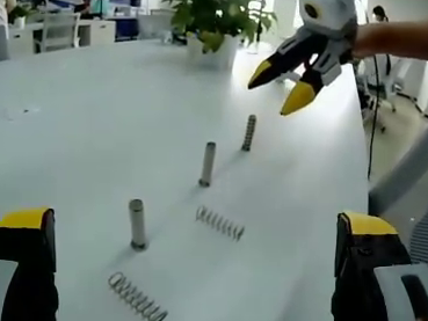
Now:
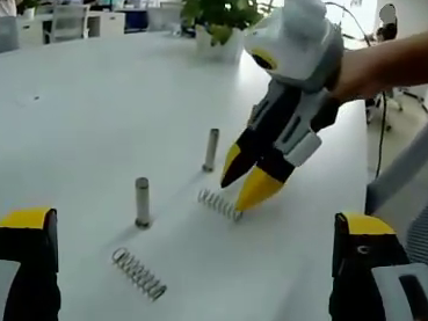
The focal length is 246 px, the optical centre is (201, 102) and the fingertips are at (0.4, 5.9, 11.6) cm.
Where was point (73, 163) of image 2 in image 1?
[65, 180]
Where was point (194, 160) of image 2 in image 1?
[190, 175]
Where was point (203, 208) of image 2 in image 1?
[201, 225]
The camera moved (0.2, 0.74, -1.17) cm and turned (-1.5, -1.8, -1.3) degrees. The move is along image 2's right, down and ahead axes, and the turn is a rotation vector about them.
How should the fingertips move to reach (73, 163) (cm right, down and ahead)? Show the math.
Same point in image 1: (65, 180)
Lens distortion: too large to triangulate
Depth by eye ≈ 27.8 cm
Right of the camera ≈ -16.3 cm
Down from the camera ≈ 7.9 cm
From the fingertips = (right, down, depth) - fingertips = (-16.3, 7.9, 27.8) - (0.4, 5.9, 11.6) = (-16.7, 2.0, 16.2) cm
Between the fingers? no
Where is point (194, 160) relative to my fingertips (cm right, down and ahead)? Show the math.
Same point in image 1: (190, 175)
Lens distortion: small
Corrected for the turn = (190, 175) rotated by (1.5, 1.8, 1.3) degrees = (196, 168)
Parallax in y = 168 - 160 = 8 px, too small to triangulate
Depth by eye ≈ 32.5 cm
Right of the camera ≈ -0.9 cm
Down from the camera ≈ 7.9 cm
From the fingertips = (right, down, depth) - fingertips = (-0.9, 7.9, 32.5) - (0.4, 5.9, 11.6) = (-1.3, 2.0, 20.9) cm
Between the fingers? no
